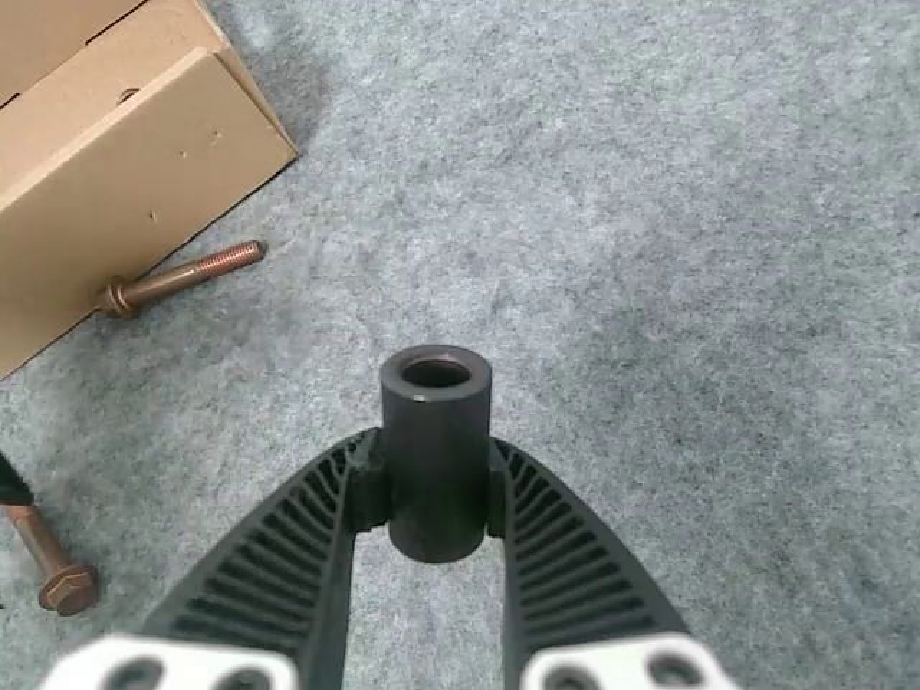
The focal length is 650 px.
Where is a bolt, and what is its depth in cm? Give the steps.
Pixel: (122, 298)
Edge pixels: (96, 304), (261, 260)
Apparent size = sqrt((261 - 96)^2 + (304 - 260)^2) = 171 px
Real size ≈ 7.4 cm
Distance from the camera = focal length * real size / apparent size = 650 * 7.4 / 171 = 28.1 cm
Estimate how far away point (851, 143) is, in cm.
23.8
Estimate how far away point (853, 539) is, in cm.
19.2
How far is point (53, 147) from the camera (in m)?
0.36
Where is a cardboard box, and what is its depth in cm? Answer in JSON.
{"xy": [112, 180], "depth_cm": 26.4}
